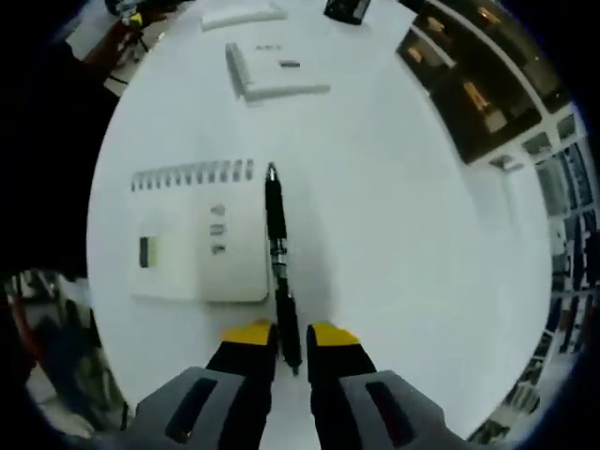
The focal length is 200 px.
[request] If I'm looking through this camera, how far away is the black pen at x=277, y=234 (centimeters)?
[reply] About 12.5 cm.
[request] Which one is closer to the lens, the white desk at x=403, y=244 or the white spiral notebook at x=192, y=234, in this image?
[reply] The white spiral notebook.
[request] What depth does the camera see the point at x=156, y=171 at (centimeters)?
[reply] It's 12.7 cm away.
[request] Kindly provide the distance between the white desk at x=403, y=244 and the white spiral notebook at x=192, y=234. (in centimeters)
[reply] Around 15.3 cm.
[request] Say the depth of the point at x=337, y=208. (in centimeters)
[reply] Roughly 13.8 cm from the viewpoint.
[request] 19 cm: is the point at x=347, y=345 farther than that from the camera? (Y/N)
[reply] N
[request] Which one is closer to the lens, the point at x=217, y=266 or the point at x=211, y=130, in this image?
[reply] I'd say the point at x=217, y=266.
